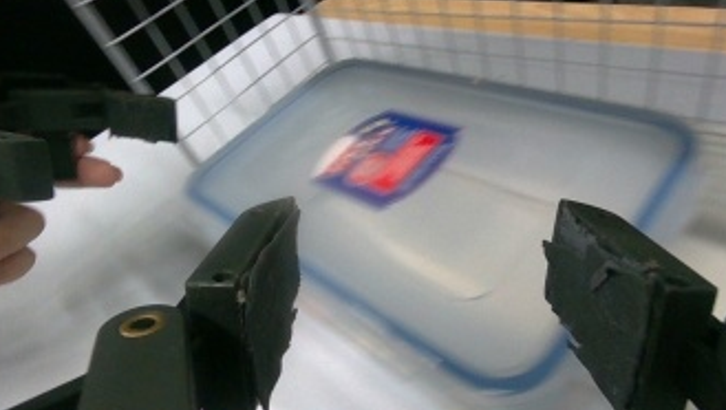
Between pixel (671, 232) and the container at pixel (451, 236), how much farther out is the latter in cm? Format: JSON
Answer: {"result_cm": 3.9}
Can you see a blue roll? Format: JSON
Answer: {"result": false}
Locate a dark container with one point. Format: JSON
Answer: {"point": null}
Quick one: pixel (521, 113) or pixel (691, 333), which is farther out from the camera? Format: JSON
Answer: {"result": "pixel (521, 113)"}
